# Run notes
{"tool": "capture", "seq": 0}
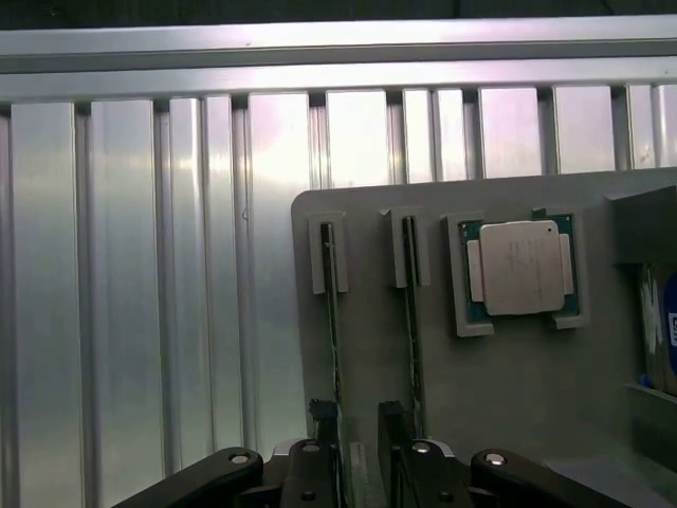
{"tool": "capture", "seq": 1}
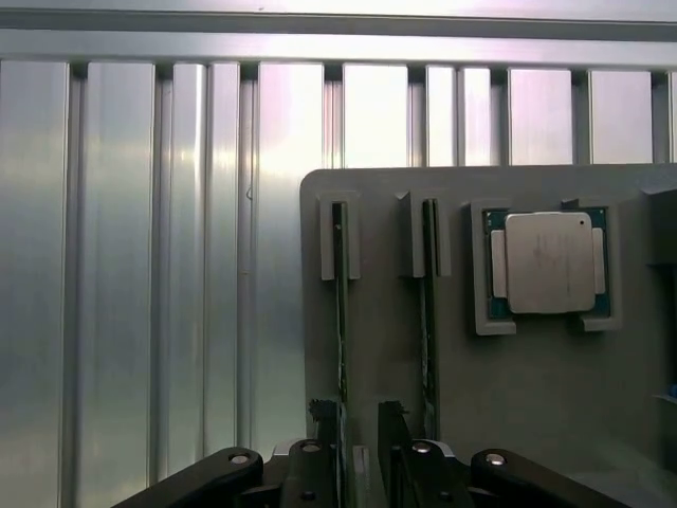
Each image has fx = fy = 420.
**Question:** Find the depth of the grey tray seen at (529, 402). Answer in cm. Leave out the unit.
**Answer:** 18.6

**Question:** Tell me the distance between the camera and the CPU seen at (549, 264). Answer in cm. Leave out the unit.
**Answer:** 17.5

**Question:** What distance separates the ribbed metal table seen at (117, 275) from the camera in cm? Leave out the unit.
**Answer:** 19.1

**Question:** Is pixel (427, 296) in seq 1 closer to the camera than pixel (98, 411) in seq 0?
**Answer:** yes

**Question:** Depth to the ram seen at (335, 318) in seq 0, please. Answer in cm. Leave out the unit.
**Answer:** 17.8

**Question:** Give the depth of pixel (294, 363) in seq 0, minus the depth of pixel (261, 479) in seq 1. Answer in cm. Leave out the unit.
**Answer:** 10.9

